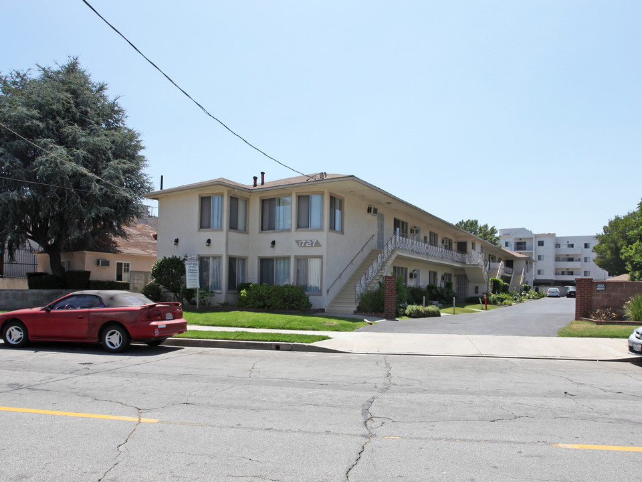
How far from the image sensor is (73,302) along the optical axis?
39.1 feet

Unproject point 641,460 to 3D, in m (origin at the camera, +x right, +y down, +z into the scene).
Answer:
(3.10, 2.12, 4.72)

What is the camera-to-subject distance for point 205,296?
22.8 m

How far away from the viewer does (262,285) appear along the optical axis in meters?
22.3

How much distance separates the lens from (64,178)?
2586 centimetres

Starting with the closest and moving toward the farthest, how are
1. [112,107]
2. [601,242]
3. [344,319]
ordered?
[344,319], [112,107], [601,242]

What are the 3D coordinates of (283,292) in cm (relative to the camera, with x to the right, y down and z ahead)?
(-166, 228, 2147)

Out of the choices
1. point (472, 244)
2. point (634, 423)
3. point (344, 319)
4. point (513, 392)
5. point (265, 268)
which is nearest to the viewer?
point (634, 423)

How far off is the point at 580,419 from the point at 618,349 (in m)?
7.29

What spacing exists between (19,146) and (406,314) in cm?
2180

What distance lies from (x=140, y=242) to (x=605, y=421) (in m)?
32.9

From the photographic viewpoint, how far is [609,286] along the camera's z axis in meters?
17.2

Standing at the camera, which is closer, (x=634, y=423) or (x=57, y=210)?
(x=634, y=423)

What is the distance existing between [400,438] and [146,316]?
7.90 m

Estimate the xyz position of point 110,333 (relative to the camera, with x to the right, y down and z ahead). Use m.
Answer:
(-4.96, 2.18, 11.52)

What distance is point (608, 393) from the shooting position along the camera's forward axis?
7.75m

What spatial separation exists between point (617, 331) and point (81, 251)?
2806 cm

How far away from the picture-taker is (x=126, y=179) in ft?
96.0

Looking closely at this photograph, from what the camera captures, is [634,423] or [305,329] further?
[305,329]

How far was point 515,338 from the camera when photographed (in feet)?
48.2

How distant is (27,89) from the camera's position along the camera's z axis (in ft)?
90.2

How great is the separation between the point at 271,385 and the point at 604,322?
13198 mm

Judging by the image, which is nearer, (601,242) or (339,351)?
(339,351)
